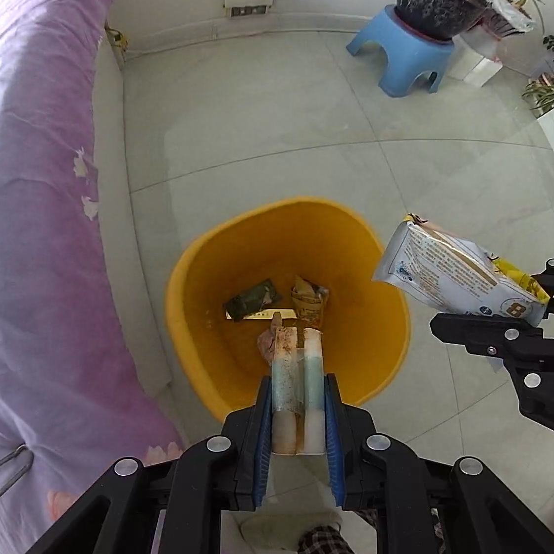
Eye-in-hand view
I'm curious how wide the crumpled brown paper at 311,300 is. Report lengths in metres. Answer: Roughly 0.052 metres.
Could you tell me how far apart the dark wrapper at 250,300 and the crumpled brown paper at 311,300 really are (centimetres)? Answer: Roughly 9.4 centimetres.
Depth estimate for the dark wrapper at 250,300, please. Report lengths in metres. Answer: Roughly 0.471 metres.
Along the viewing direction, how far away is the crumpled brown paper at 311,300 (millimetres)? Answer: Roughly 460 millimetres.
